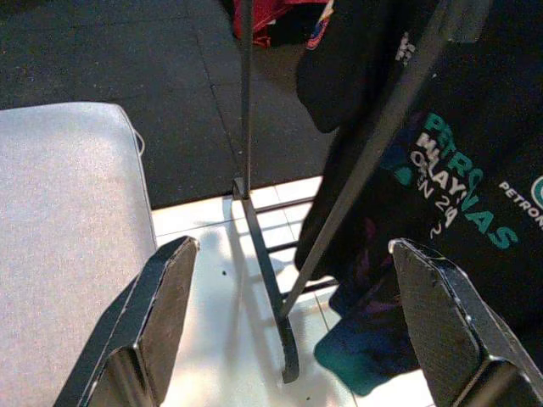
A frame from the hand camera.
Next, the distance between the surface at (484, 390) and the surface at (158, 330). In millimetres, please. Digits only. 70
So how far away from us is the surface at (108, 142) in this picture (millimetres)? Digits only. 618
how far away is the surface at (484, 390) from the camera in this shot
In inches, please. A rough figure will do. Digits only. 3
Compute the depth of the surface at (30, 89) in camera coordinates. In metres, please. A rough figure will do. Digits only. 1.16
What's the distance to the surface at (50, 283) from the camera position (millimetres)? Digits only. 459
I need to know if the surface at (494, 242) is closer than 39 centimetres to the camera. yes
